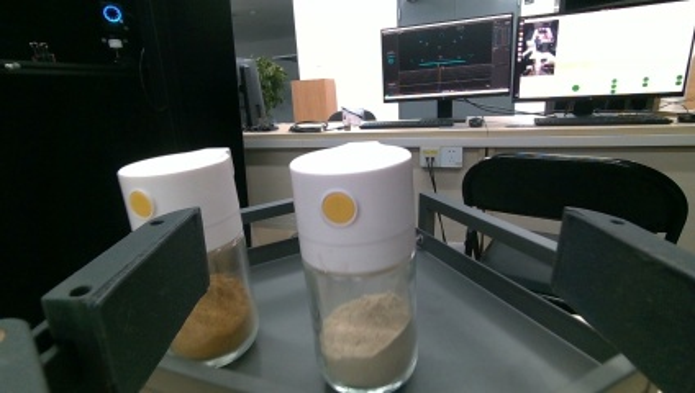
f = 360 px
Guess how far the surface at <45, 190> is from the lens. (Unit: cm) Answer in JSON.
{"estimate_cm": 124.2}

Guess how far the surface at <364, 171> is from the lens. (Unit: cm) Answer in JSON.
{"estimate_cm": 17.5}

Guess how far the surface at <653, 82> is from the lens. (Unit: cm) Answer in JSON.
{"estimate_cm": 138.9}

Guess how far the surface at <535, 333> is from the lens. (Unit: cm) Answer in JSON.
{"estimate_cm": 26.8}

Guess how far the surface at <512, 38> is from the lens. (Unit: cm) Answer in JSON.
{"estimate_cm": 159.9}

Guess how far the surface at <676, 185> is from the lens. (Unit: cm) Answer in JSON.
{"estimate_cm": 68.6}

